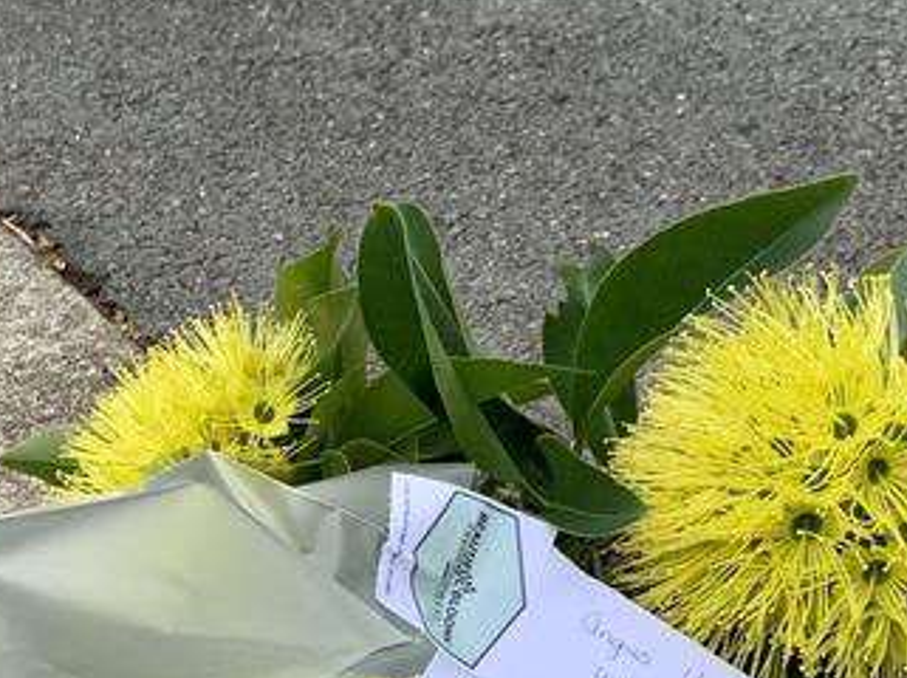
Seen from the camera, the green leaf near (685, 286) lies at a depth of one hundred three centimetres.
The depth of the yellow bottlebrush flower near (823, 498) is ninety-six centimetres.
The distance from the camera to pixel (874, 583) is ninety-six centimetres.
